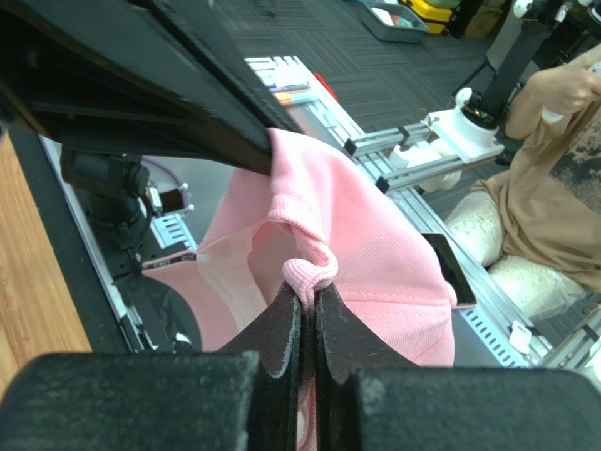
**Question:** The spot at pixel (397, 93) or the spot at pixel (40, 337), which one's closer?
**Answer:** The spot at pixel (40, 337), by the look of it.

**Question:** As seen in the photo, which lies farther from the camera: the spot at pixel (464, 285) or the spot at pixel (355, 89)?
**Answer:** It's the spot at pixel (355, 89).

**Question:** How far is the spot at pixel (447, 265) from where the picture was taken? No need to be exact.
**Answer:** Around 705 millimetres.

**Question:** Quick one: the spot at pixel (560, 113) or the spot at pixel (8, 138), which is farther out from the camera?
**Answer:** Looks like the spot at pixel (560, 113).

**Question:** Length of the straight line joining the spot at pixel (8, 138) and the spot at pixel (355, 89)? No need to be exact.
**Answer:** That's roughly 2406 millimetres.

